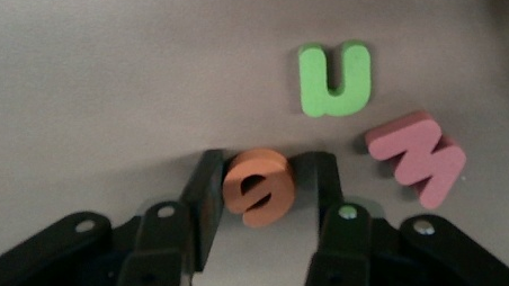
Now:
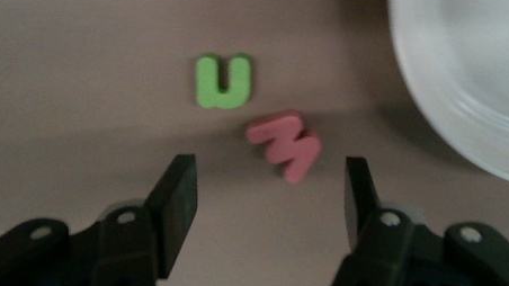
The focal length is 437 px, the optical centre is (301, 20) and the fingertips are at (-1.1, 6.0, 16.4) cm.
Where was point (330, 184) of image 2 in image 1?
[479, 206]
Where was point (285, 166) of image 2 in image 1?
[421, 186]
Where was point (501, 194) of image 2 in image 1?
out of view
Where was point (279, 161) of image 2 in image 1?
[413, 181]
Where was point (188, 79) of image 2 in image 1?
[287, 79]
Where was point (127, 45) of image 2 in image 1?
[204, 39]
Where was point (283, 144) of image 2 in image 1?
[416, 158]
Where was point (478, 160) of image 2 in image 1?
out of view
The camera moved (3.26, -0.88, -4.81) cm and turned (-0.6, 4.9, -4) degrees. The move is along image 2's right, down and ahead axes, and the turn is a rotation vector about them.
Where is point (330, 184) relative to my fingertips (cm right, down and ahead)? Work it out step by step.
Same point in image 1: (479, 206)
Lens distortion: small
Corrected for the turn = (479, 206) rotated by (0.6, -4.9, 4) degrees = (424, 206)
Shift in x = 424 - 330 = 94 px
Pixels from centre = 424 - 301 = 123 px
Depth = (focal length * move right - pixels from centre * move ahead) / shift = (437 * 3.26 - 123 * (-4.81)) / 94 = (1424.62 - (-591.63)) / 94 = 2016.25 / 94 = 21.4 cm
Right of the camera = (x - centre x) * depth / focal length = (330 - 301) * 21.4 / 437 = 1.4 cm
Down from the camera = (y - centre y) * depth / focal length = (184 - 20) * 21.4 / 437 = 8.0 cm
Offset = (right, down, depth) - fingertips = (1.4, 8.0, 21.4) - (-1.1, 6.0, 16.4) = (2.5, 2.0, 5.0) cm
Is that point where the fingertips would close? no
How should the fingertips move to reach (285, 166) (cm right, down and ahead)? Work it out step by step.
Same point in image 1: (421, 186)
Lens distortion: small
Corrected for the turn = (421, 186) rotated by (0.6, -4.9, 4) degrees = (370, 184)
Shift in x = 370 - 285 = 85 px
Pixels from centre = 370 - 301 = 69 px
Depth = (focal length * move right - pixels from centre * move ahead) / shift = (437 * 3.26 - 69 * (-4.81)) / 85 = (1424.62 - (-331.89)) / 85 = 1756.51 / 85 = 20.7 cm
Right of the camera = (x - centre x) * depth / focal length = (285 - 301) * 20.7 / 437 = -0.8 cm
Down from the camera = (y - centre y) * depth / focal length = (166 - 20) * 20.7 / 437 = 6.9 cm
Offset = (right, down, depth) - fingertips = (-0.8, 6.9, 20.7) - (-1.1, 6.0, 16.4) = (0.3, 0.9, 4.3) cm
Is that point where the fingertips would close? no
